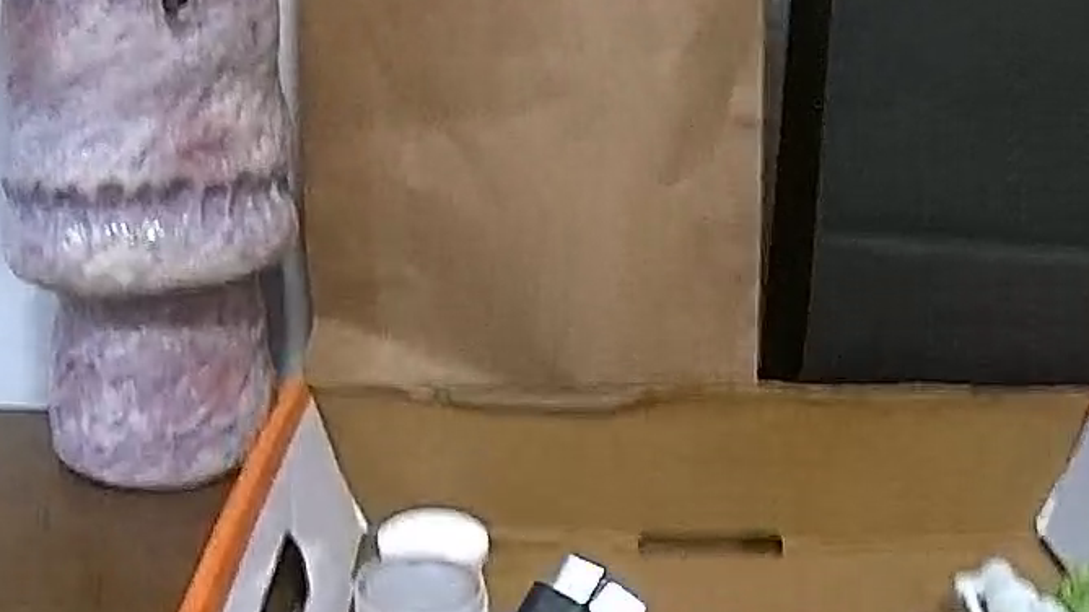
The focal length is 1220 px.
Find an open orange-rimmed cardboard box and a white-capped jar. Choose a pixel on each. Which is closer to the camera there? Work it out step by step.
Open orange-rimmed cardboard box: at (246, 550), depth ≈ 34.9 cm
White-capped jar: at (425, 591), depth ≈ 41.6 cm
Depths: 34.9 < 41.6
Answer: open orange-rimmed cardboard box
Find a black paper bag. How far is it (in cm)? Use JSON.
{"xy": [1076, 95], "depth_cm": 45.9}
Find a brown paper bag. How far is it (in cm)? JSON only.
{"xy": [531, 127], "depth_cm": 51.6}
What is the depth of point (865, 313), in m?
0.490
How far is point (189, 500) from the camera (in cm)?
52.1
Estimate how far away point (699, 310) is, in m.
0.532
